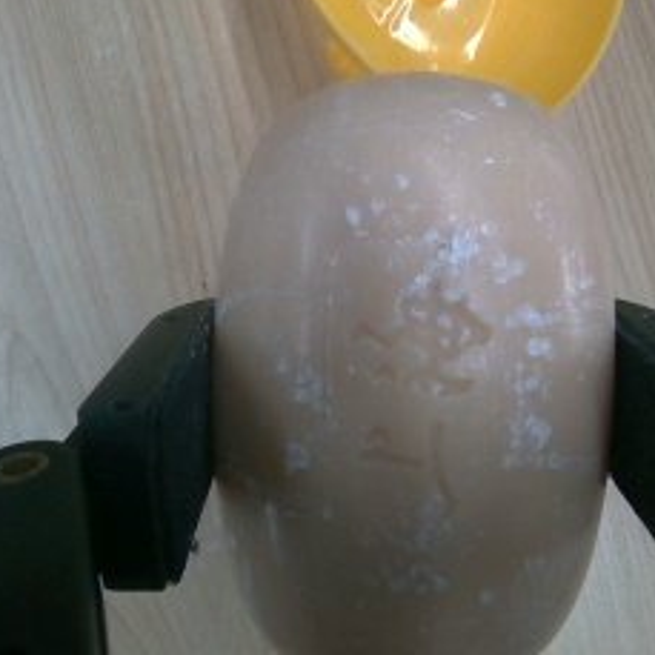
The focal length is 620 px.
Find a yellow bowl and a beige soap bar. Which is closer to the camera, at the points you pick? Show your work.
Yellow bowl: pixel (481, 7), depth ≈ 16.5 cm
Beige soap bar: pixel (413, 336), depth ≈ 7.3 cm
Comparison: 7.3 < 16.5
Closer: beige soap bar
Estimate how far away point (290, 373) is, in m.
0.08
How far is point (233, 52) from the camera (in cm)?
17.9
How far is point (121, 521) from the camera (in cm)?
6.8
